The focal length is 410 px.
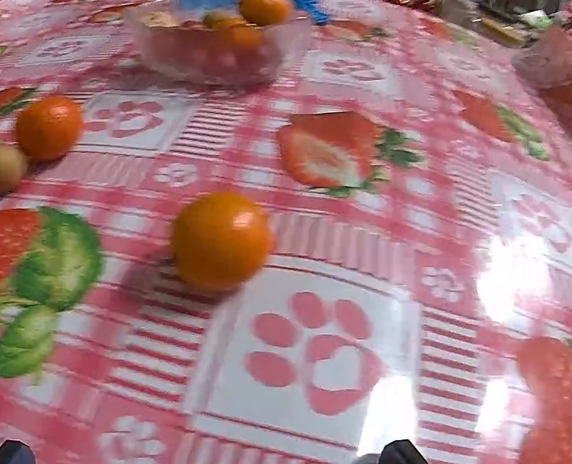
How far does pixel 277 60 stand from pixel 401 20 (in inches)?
12.72

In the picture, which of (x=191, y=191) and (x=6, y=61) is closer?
(x=191, y=191)

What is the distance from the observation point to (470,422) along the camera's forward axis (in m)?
0.124

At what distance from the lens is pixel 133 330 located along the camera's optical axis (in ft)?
0.430

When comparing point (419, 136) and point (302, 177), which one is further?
point (419, 136)

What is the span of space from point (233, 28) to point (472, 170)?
0.526 feet

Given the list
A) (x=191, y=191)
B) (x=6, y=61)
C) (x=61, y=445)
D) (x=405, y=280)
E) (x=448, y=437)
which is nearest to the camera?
(x=61, y=445)

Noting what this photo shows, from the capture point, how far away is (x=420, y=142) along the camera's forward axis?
24.4cm

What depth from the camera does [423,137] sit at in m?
0.250

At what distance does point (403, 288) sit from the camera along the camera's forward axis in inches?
6.32

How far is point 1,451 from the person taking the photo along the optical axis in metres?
0.074

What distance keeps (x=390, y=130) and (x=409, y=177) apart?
4.7 cm

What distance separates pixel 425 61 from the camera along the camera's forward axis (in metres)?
0.364

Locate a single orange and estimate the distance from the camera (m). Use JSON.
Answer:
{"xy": [221, 240], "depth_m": 0.129}

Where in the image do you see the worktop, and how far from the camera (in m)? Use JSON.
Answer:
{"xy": [349, 287], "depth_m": 0.156}

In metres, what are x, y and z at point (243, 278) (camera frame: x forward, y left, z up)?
(0.135, 0.014, -0.016)

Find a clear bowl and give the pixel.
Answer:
[286,52]

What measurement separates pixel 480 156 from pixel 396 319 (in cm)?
15.9

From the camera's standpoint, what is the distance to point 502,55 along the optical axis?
47.1cm

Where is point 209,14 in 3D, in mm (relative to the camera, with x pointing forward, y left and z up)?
(294, 51, 179)
